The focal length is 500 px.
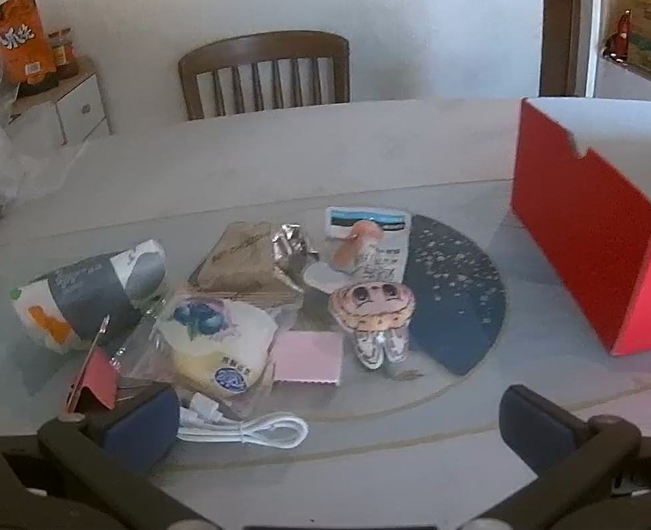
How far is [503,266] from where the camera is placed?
0.376m

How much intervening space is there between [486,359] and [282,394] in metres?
0.128

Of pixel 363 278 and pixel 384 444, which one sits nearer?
pixel 384 444

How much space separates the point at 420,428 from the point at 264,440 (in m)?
0.085

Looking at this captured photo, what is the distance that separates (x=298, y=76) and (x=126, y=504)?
4.404 ft

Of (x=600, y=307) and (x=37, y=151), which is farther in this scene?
(x=37, y=151)

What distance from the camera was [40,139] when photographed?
651 millimetres

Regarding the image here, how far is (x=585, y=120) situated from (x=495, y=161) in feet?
0.482

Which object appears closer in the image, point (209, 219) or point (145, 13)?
point (209, 219)

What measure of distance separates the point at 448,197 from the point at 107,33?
115.8 cm

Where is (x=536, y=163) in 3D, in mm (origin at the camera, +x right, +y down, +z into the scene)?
(173, -84, 380)

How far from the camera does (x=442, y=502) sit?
22.1 centimetres

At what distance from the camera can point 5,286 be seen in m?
0.412

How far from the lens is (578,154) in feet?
1.030

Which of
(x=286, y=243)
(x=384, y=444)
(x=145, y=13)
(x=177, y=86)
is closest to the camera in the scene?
(x=384, y=444)

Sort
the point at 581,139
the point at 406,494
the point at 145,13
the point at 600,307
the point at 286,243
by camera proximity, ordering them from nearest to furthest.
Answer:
the point at 406,494
the point at 600,307
the point at 286,243
the point at 581,139
the point at 145,13

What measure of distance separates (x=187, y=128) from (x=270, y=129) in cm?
13.8

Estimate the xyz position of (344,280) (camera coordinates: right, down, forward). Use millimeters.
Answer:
(13, 11, 354)

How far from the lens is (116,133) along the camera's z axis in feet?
4.414

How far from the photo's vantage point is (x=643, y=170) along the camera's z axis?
0.426 metres

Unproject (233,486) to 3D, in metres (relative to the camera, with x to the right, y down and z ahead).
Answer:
(-0.049, 0.115, 0.239)

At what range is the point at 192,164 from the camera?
23.15 inches

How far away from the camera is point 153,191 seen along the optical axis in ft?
1.762
